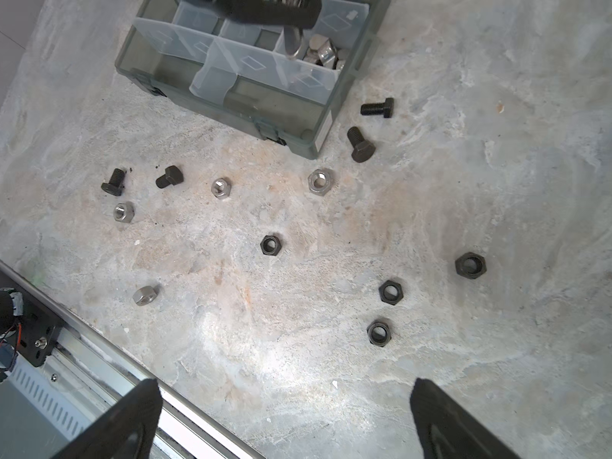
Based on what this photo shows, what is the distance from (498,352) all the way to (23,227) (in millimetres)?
670

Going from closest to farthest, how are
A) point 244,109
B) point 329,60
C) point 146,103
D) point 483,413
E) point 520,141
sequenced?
1. point 483,413
2. point 520,141
3. point 329,60
4. point 244,109
5. point 146,103

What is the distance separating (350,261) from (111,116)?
41.6 cm

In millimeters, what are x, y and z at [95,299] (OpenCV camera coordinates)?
(-300, 93, 337)

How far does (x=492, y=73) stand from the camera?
285mm

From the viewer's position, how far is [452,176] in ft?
0.90

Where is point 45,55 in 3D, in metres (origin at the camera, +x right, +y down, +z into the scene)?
(-0.471, -0.295, 0.445)

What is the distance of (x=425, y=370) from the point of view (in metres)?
0.25

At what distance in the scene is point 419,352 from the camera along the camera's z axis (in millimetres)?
250

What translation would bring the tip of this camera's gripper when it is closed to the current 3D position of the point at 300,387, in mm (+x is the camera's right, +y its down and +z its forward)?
(3, 100, 174)

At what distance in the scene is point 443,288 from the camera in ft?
0.84

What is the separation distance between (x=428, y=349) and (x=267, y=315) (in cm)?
16.5

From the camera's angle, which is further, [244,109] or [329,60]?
[244,109]

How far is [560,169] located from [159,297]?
1.458 feet

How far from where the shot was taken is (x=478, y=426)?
2.71 inches

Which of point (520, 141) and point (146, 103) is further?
point (146, 103)

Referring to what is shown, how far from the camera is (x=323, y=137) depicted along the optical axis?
28.3 cm

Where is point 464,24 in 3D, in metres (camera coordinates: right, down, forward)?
(0.163, -0.199, 0.300)

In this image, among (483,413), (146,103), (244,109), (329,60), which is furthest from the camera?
(146,103)

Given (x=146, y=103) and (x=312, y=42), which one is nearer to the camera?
(x=312, y=42)

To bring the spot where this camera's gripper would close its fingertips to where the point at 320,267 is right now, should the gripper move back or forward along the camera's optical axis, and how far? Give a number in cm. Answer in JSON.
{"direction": "forward", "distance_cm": 19.3}

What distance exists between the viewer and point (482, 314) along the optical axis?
247 mm

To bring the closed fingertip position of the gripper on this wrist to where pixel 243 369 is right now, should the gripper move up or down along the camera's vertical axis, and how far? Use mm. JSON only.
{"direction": "down", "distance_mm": 92}

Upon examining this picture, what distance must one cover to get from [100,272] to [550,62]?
0.57 metres

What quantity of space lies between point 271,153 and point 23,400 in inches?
19.18

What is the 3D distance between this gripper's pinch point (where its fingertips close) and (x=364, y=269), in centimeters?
19.7

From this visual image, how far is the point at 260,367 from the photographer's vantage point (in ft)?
0.90
